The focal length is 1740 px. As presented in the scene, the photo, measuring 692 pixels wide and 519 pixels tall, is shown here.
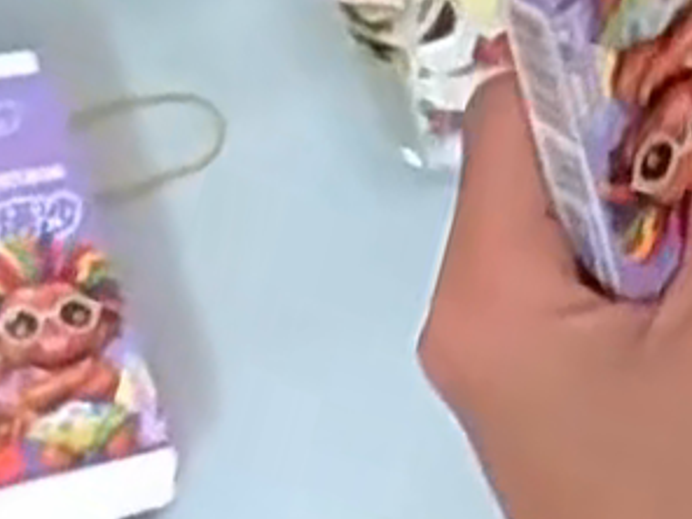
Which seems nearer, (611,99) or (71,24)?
(611,99)

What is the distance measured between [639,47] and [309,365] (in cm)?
22.4

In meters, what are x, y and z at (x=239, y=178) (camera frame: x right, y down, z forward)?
(-0.031, -0.024, 0.517)

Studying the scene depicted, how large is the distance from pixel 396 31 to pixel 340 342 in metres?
0.101

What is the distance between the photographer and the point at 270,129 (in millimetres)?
525

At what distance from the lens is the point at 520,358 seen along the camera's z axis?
0.317 metres

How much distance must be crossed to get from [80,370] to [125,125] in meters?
0.103

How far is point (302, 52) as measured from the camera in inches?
21.06

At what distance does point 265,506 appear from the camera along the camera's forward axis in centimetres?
50.1

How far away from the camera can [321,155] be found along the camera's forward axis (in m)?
0.520

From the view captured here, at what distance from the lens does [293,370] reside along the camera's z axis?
0.506 m

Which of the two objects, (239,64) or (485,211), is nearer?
(485,211)

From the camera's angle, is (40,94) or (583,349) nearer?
(583,349)

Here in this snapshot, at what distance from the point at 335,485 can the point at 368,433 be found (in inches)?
0.70

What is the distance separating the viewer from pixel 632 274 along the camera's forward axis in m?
0.321

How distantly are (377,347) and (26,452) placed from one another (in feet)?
0.389

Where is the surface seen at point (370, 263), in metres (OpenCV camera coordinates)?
(0.007, 0.001, 0.509)

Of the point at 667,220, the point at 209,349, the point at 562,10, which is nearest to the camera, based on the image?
the point at 562,10

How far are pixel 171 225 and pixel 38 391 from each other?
87mm

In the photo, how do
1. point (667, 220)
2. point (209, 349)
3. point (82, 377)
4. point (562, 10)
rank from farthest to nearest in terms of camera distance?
point (209, 349), point (82, 377), point (667, 220), point (562, 10)

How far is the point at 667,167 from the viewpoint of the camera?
0.318 m

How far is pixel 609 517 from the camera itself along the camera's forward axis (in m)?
0.309

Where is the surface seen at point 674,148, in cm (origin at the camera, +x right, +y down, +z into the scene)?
(6.0, -2.0, 31.8)
